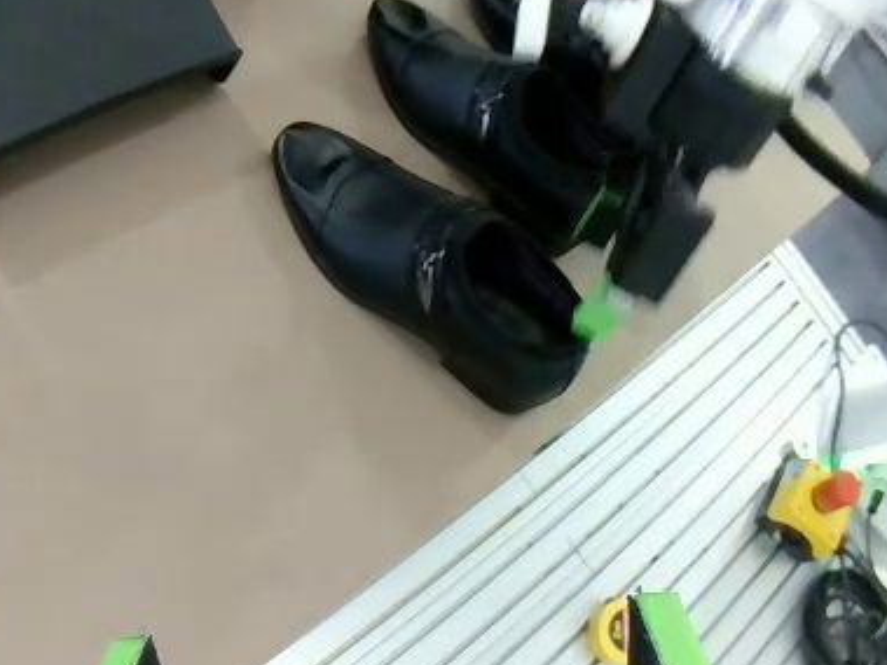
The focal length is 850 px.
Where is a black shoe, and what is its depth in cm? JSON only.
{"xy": [420, 256], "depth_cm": 55.2}
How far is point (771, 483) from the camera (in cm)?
84.5
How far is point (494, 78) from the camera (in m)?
0.612
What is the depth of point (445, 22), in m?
0.678
